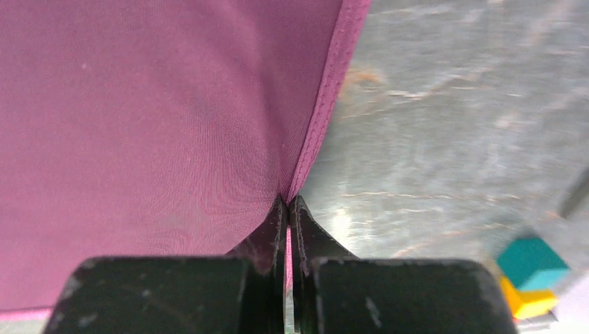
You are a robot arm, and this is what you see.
Please report the distance between the lens and the surface at x=303, y=216.
0.113 m

Check whether the distance from the camera to the surface at x=221, y=74 is below 0.18 m.
Yes

Is the distance from the camera to the surface at x=422, y=109 smaller than the distance from the camera to the surface at x=581, y=203?
Yes

Please identify which of the surface at x=399, y=158 and the surface at x=470, y=41 is nearest the camera.
The surface at x=470, y=41

Please report the distance between the lens and the surface at x=92, y=124.
0.113 m

What's the 3D distance the surface at x=399, y=158 to the surface at x=470, y=41?
0.056 m

Calculate the distance from the surface at x=303, y=216 to the surface at x=581, y=203.
0.200 m

